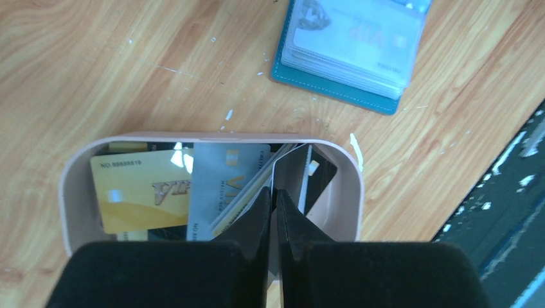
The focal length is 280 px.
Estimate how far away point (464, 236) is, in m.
0.257
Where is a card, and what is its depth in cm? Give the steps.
Position in the image: (142, 179)
Opposite edges: (97, 195), (190, 185)
Apparent size = sqrt((190 - 97)**2 + (195 - 185)**2) = 94 px
Real size ~ 6.0 cm
Distance from the camera = focal length * real size / apparent size = 280 * 6.0 / 94 = 17.9 cm
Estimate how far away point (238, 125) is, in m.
0.210
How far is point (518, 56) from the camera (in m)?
0.229
